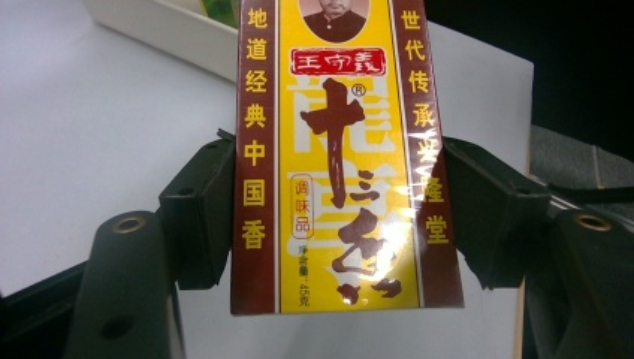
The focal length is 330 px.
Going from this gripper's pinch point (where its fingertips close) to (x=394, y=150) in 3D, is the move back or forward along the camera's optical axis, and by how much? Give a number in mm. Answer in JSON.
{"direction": "back", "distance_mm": 24}

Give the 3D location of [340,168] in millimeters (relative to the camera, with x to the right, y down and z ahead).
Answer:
(6, -3, 81)

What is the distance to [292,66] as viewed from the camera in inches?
3.47

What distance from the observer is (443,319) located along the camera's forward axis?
166 mm

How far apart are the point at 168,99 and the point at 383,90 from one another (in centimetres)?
19.2

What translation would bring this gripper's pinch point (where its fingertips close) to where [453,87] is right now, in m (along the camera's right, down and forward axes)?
(0.121, -0.080, 0.189)

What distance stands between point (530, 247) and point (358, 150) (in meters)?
0.04

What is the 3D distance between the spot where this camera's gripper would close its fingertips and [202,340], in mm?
100

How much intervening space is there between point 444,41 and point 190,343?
0.36 metres

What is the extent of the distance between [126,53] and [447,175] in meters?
0.27

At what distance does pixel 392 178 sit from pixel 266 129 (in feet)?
0.11

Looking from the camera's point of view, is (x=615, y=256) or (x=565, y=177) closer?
(x=615, y=256)

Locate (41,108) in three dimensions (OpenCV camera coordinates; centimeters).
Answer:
(-17.8, -4.6, 20.8)

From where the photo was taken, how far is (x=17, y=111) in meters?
0.20

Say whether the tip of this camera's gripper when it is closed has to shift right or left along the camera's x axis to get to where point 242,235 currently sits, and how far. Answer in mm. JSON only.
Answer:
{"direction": "left", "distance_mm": 22}

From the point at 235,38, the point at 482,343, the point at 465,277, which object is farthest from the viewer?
the point at 235,38

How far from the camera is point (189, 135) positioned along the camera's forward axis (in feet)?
0.70

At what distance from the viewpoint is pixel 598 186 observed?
1289 mm

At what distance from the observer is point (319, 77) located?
0.09 meters

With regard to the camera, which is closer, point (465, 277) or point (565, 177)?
point (465, 277)

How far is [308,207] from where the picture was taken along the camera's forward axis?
0.08 meters

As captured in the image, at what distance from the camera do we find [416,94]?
0.288 feet

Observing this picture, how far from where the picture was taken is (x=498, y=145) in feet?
0.85

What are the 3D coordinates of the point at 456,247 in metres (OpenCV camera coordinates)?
(0.034, 0.017, 0.080)

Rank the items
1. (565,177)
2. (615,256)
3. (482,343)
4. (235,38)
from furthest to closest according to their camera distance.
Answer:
(565,177) > (235,38) > (482,343) > (615,256)

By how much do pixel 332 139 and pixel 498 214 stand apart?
4.1 centimetres

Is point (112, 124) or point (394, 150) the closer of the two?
point (394, 150)
